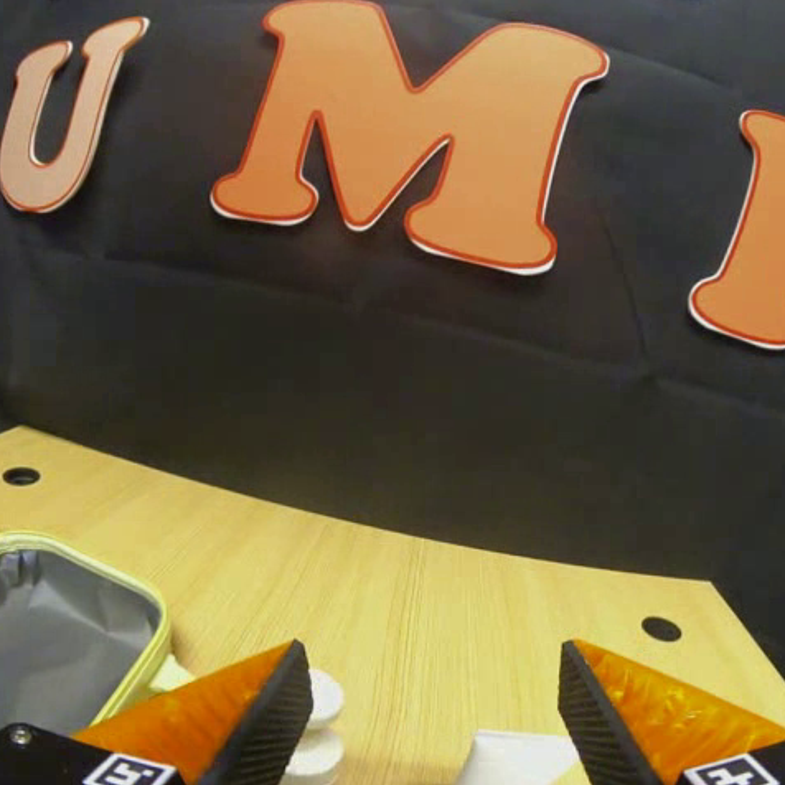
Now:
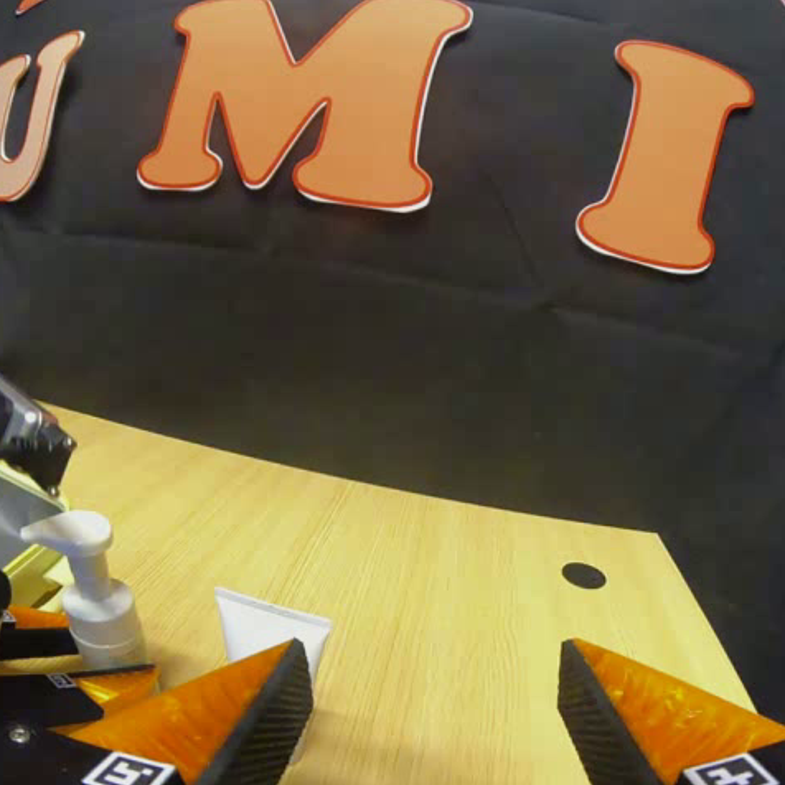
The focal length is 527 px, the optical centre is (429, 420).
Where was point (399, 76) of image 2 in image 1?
[531, 122]
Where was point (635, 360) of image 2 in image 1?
[723, 429]
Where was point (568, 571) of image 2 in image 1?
[647, 625]
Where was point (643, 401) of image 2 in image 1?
[724, 467]
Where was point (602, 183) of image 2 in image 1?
[717, 259]
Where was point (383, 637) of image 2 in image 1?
[513, 713]
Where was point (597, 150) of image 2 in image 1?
[715, 224]
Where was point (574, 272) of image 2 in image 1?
[680, 345]
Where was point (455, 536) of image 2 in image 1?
[546, 599]
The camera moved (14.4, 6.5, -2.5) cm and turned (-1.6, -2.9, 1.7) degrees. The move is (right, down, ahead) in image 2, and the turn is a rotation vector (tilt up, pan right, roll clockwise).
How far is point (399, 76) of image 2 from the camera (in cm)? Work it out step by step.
Match in image 1: (531, 122)
Lens distortion: too large to triangulate
Depth by eye ≈ 46.6 cm
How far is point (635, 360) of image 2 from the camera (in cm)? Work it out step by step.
Match in image 1: (723, 429)
Lens distortion: too large to triangulate
Depth by eye ≈ 57.3 cm
